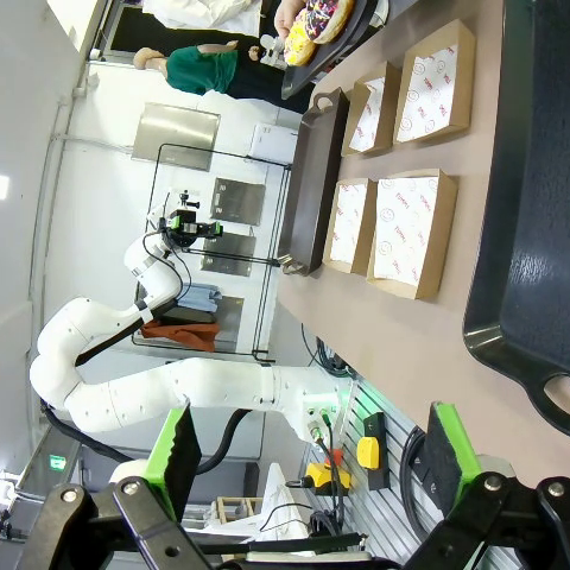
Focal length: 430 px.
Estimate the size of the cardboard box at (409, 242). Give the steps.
Real span: about 15.1 cm
Endpoints: (402, 296), (420, 170)
Span in the image = sqrt((420 - 402)^2 + (296 - 170)^2) = 127 px
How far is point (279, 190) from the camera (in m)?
4.359
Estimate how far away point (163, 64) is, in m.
2.604
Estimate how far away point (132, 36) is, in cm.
383.4
